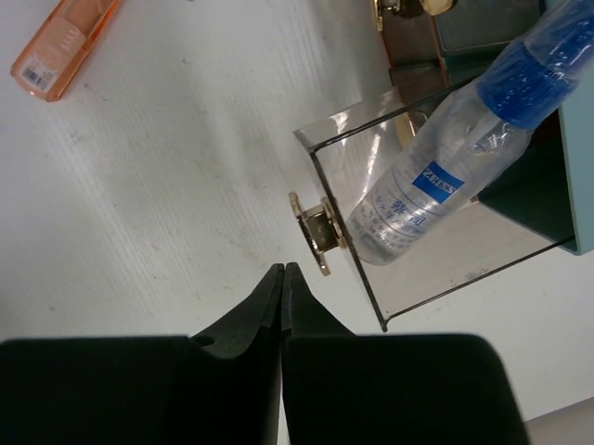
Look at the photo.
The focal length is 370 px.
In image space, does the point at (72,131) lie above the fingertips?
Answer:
Yes.
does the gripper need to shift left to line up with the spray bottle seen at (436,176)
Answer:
No.
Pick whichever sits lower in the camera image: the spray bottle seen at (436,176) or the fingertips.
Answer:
The fingertips.
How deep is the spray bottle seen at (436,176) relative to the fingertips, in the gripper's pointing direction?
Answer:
~0.5 inches.
